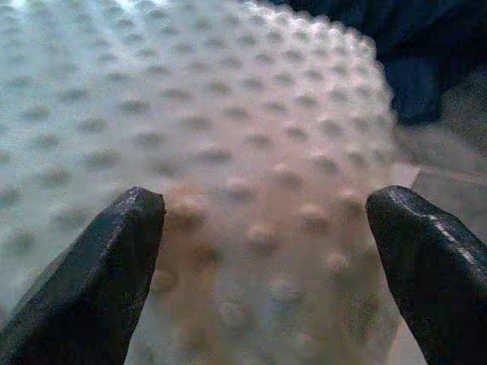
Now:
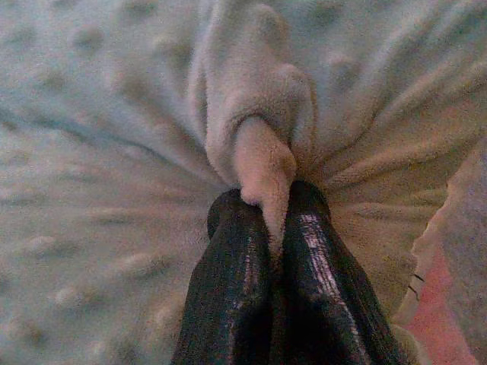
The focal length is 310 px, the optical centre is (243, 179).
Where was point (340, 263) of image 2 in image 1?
on the gripper
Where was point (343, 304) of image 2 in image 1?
on the gripper
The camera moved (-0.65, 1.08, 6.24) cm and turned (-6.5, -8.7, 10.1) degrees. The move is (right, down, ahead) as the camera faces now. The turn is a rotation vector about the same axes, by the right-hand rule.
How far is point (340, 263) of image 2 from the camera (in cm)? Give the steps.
Match in image 1: it moves with the camera, so can't triangulate
Depth by eye ≈ 6.1 cm
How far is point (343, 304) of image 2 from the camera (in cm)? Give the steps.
Match in image 1: it moves with the camera, so can't triangulate
Depth by eye ≈ 5.6 cm
